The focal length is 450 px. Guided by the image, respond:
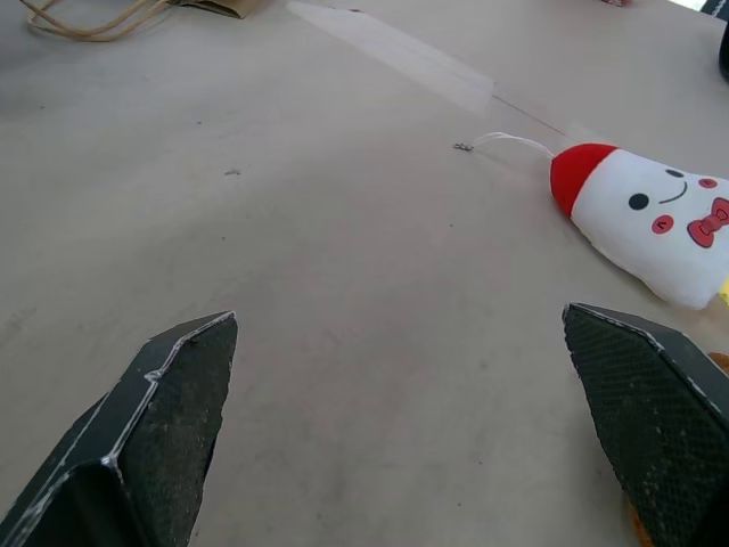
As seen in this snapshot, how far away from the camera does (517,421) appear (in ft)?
0.573

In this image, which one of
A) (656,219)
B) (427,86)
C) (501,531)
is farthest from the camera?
(427,86)

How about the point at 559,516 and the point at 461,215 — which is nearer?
the point at 559,516

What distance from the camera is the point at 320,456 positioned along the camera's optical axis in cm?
15.7

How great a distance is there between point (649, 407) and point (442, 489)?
0.336 feet

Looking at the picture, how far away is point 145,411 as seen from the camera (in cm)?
6.1

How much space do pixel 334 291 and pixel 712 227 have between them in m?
0.170

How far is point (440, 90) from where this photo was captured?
0.327m

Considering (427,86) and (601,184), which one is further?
(427,86)

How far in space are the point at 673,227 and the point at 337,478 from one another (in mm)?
186

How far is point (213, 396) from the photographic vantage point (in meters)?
0.086

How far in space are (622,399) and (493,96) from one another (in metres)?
0.299

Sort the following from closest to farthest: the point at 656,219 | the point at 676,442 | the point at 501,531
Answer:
the point at 676,442
the point at 501,531
the point at 656,219

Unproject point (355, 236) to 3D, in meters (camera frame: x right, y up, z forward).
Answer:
(-0.001, 0.019, 0.226)

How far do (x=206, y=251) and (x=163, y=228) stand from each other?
0.027 meters

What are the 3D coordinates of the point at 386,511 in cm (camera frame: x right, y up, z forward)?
(0.9, -8.0, 15.0)

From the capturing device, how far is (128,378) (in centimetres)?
6.7

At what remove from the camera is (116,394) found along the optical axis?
0.064m

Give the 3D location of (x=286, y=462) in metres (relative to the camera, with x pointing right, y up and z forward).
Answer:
(-0.025, -0.065, 0.154)

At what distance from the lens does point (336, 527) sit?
0.144m

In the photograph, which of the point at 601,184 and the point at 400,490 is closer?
the point at 400,490

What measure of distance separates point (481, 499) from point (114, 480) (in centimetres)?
13.4

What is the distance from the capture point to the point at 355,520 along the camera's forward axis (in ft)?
0.481
